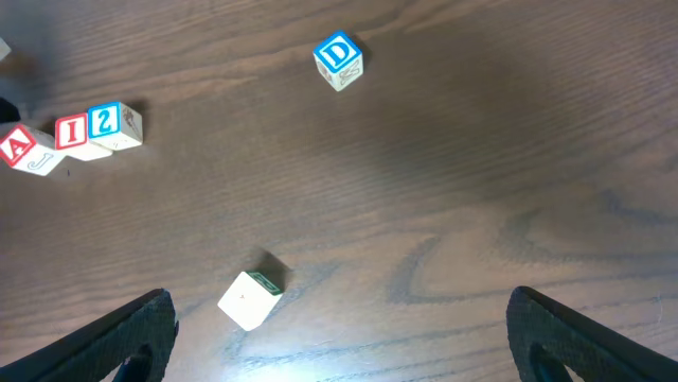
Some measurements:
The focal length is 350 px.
How wide do my fingers need to spread to hold the block near (337, 54)?
[1] 59mm
[2] 13mm
[3] 35mm
[4] 21mm
Answer: [3]
Let me know the depth of the blue-faced cube near (113, 128).
[1] 284mm
[2] 139mm
Answer: [1]
